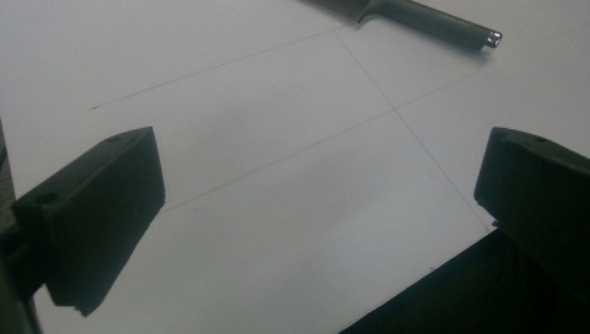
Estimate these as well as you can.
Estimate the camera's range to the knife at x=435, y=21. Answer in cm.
26.7
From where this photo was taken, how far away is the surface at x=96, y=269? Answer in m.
0.064
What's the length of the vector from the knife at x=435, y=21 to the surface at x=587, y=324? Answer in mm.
240
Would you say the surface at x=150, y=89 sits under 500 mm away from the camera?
yes
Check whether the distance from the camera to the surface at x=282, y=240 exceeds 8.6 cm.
yes
